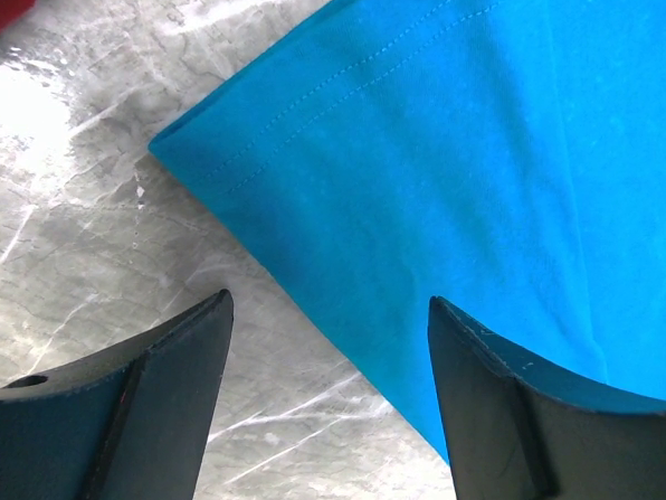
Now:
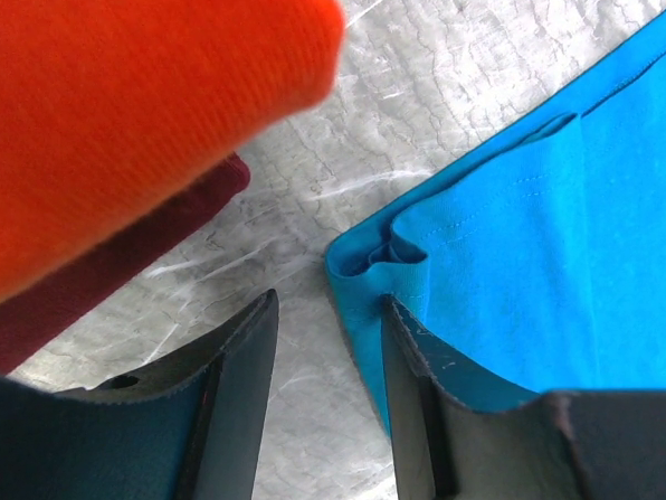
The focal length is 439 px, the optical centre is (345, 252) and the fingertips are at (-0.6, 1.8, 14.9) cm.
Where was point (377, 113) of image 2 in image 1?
out of view
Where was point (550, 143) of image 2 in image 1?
out of view
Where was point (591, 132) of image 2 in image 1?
out of view
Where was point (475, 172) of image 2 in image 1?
out of view
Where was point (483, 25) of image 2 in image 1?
out of view
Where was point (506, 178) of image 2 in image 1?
out of view
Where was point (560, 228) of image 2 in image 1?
[516, 64]
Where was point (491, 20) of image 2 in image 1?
out of view
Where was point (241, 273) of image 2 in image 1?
[101, 137]
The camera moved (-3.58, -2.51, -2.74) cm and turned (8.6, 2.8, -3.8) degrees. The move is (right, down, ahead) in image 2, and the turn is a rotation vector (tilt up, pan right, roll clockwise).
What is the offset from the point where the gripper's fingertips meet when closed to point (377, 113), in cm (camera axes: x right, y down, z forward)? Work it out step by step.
Same point in image 1: out of view, so can't triangulate
Estimated depth: about 14.2 cm
Right of the camera = (x - centre x) * depth / focal length = (377 - 345) * 14.2 / 439 = 1.0 cm
Down from the camera = (y - centre y) * depth / focal length = (113 - 252) * 14.2 / 439 = -4.5 cm
Offset = (right, down, depth) - fingertips = (1.0, -4.5, 14.2) - (-0.6, 1.8, 14.9) = (1.6, -6.3, -0.7) cm
Is that point where the fingertips would close? no
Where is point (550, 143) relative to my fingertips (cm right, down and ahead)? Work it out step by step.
Same point in image 1: out of view, so can't triangulate
Estimated depth: about 15.7 cm
Right of the camera = (x - centre x) * depth / focal length = (550 - 345) * 15.7 / 439 = 7.3 cm
Down from the camera = (y - centre y) * depth / focal length = (143 - 252) * 15.7 / 439 = -3.9 cm
Offset = (right, down, depth) - fingertips = (7.3, -3.9, 15.7) - (-0.6, 1.8, 14.9) = (7.9, -5.7, 0.8) cm
Is that point where the fingertips would close? no
